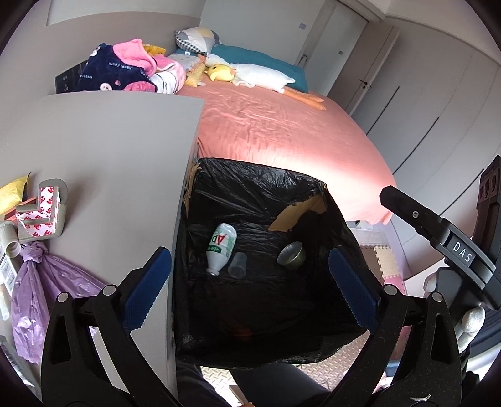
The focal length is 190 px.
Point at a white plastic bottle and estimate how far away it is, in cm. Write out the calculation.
Location: (220, 247)
Opposite edges: (208, 245), (231, 253)
Span in the image = sqrt((231 - 208)**2 + (253 - 245)**2) = 24 px
Physical span ~ 6.1 cm
Distance = focal length * physical span / span in the image = 190 * 6.1 / 24 = 48.3 cm
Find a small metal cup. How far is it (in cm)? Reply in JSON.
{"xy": [291, 255], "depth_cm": 51.3}
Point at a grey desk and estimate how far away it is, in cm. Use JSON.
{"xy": [109, 156], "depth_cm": 20.2}
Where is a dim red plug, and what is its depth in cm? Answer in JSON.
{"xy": [243, 330], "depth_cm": 36.1}
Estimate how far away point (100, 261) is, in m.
0.130
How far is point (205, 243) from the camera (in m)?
0.458
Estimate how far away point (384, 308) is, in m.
0.054
